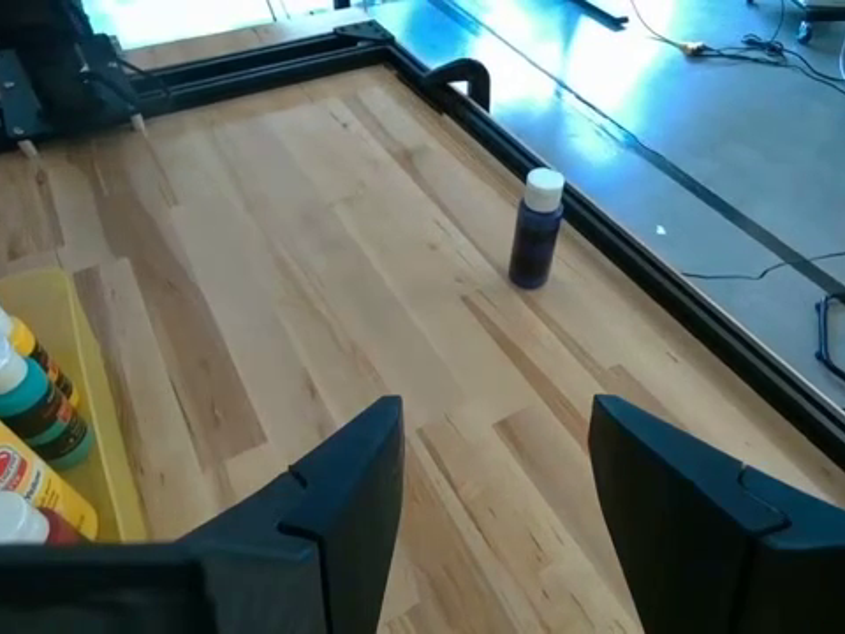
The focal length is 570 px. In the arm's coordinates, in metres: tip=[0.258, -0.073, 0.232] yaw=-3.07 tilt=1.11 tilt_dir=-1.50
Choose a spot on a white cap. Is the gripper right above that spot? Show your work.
White cap: at (4, 520)
Spot straight below the gripper: below the image
Offset right in the image ≈ -0.199 m
Offset up in the image ≈ 0.038 m
Image right, in the arm's axes = (cos(yaw), sin(yaw)) = (cos(-3.07), sin(-3.07)) = (-0.997, -0.072)
Image up, in the arm's axes = (-sin(yaw), cos(yaw)) = (0.072, -0.997)
Move = offset right × image right + offset up × image up = -0.199 × (-0.997, -0.072) + 0.038 × (0.072, -0.997) = (0.201, -0.024) m
Goal = tip + move = (0.258, -0.073) + (0.201, -0.024) = (0.459, -0.097) m
Length of the move = √(0.201² + (-0.024)²) = 0.202 m
Lined up (within 0.02 m)? 0.202 ≥ 0.02, so no
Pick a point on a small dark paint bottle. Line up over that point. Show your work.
Small dark paint bottle: at (539, 208)
Spot straight below the gripper: below the image
Offset right in the image ≈ 0.053 m
Offset up in the image ≈ 0.284 m
Image right, in the arm's axes = (cos(yaw), sin(yaw)) = (cos(-3.07), sin(-3.07)) = (-0.997, -0.072)
Image up, in the arm's axes = (-sin(yaw), cos(yaw)) = (0.072, -0.997)
Move = offset right × image right + offset up × image up = 0.053 × (-0.997, -0.072) + 0.284 × (0.072, -0.997) = (-0.032, -0.287) m
Goal = tip + move = (0.258, -0.073) + (-0.032, -0.287) = (0.226, -0.360) m
Length of the move = √((-0.032)² + (-0.287)²) = 0.289 m
Already lined up (within 0.02 m)? 0.289 ≥ 0.02, so no
